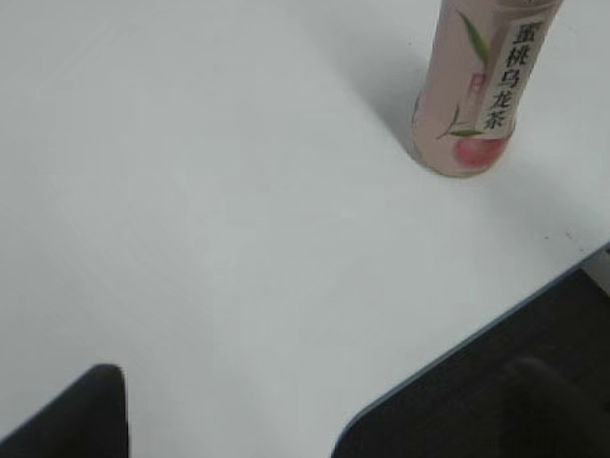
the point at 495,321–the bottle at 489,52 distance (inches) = 6
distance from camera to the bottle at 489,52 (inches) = 13
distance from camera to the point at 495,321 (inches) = 15
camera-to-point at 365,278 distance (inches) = 15
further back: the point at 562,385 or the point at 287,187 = point at 287,187
